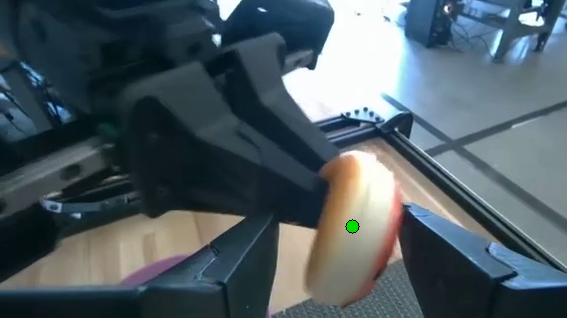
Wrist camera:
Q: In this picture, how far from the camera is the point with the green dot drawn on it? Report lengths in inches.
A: About 3.6 inches.
